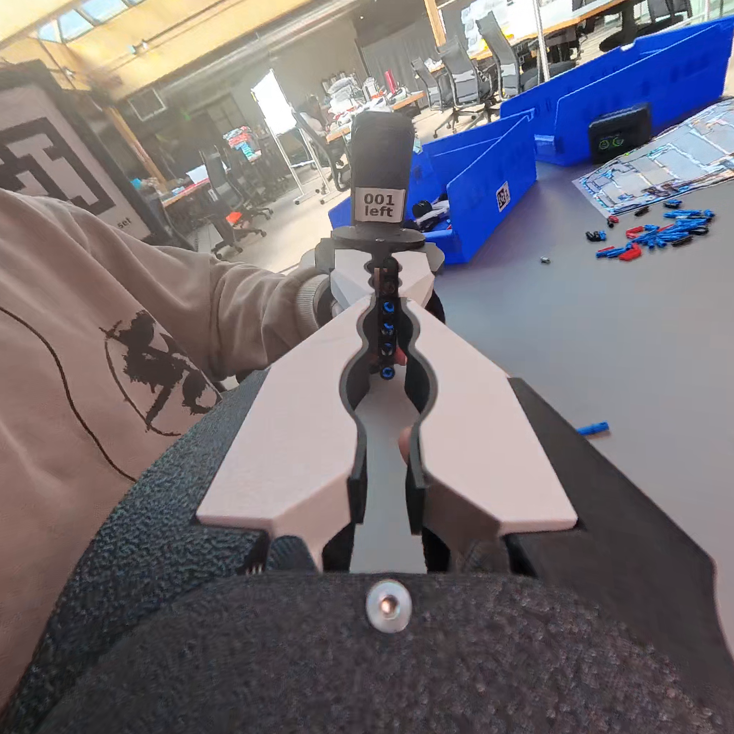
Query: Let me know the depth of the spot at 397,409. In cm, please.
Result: Roughly 32.9 centimeters from the viewpoint.
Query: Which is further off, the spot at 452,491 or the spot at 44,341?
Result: The more distant is the spot at 44,341.
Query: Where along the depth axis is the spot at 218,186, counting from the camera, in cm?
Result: Its depth is about 427.9 centimeters.
